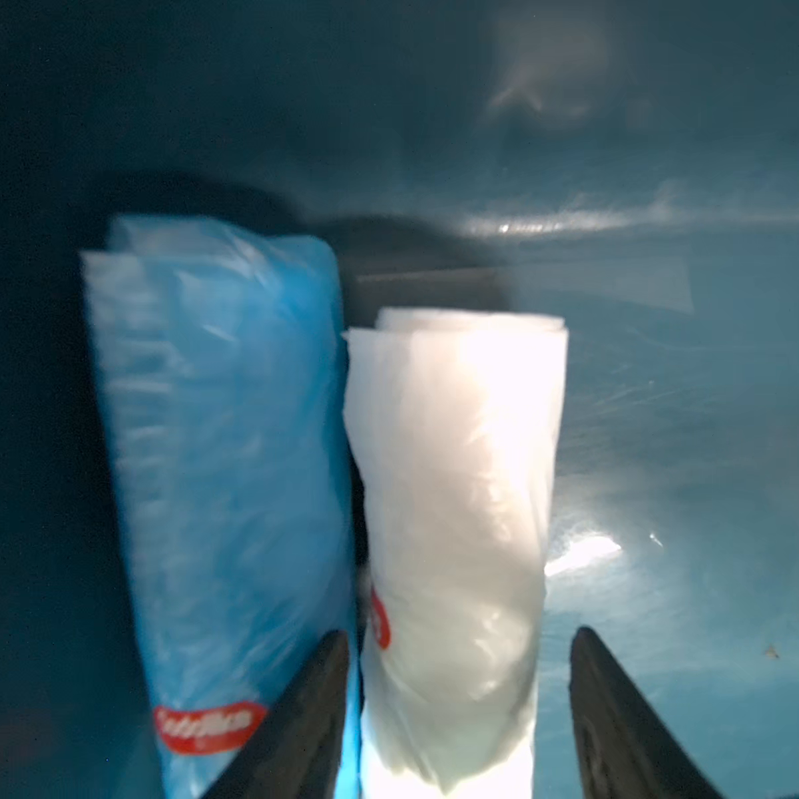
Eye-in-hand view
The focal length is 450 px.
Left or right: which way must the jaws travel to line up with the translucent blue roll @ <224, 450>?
left

